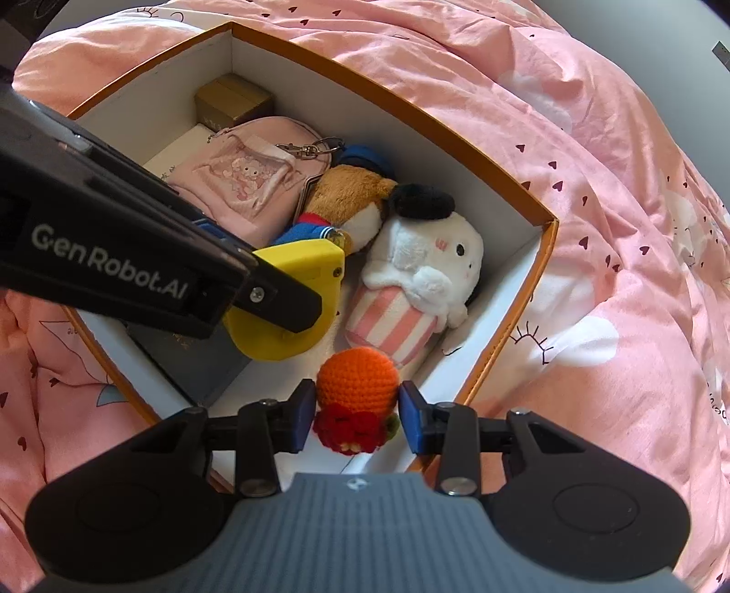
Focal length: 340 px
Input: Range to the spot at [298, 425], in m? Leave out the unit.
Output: 0.101
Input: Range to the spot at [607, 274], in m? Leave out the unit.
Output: 0.266
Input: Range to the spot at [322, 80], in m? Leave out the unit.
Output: 0.202
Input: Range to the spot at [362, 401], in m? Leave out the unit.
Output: 0.128
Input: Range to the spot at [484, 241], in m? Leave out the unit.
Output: 0.229
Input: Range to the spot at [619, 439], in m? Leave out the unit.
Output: 0.175
